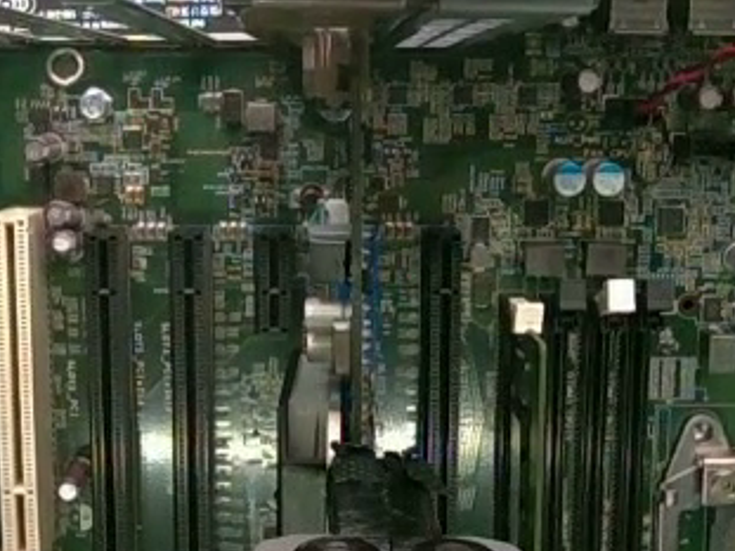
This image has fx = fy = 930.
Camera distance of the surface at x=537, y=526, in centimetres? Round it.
24 centimetres.
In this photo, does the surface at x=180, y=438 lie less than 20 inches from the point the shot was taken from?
yes
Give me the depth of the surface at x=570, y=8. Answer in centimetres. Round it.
It's roughly 12 centimetres from the lens.
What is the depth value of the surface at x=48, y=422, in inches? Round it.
Depth: 9 inches.
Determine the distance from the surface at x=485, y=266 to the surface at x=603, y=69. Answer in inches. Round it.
About 2 inches apart.
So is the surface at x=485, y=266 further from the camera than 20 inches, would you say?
no
